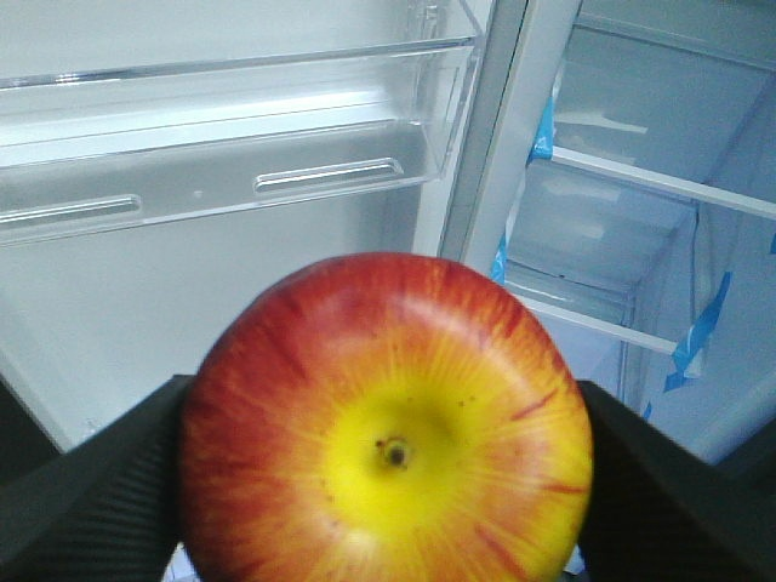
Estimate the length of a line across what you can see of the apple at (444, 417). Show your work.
Physical size ≈ 6.5 cm
Edge pixels: (184, 417), (587, 417)
Apparent size = 587 - 184 = 403 px
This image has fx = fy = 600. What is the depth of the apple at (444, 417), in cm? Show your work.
Distance from the camera = focal length * physical size / apparent size = 600 * 6.5 / 403 = 9.7 cm
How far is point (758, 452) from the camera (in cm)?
61.9
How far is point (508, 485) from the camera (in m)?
0.090
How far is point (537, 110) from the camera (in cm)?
45.5
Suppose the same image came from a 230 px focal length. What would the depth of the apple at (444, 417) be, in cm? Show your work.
Distance from the camera = focal length * physical size / apparent size = 230 * 6.5 / 403 = 3.7 cm
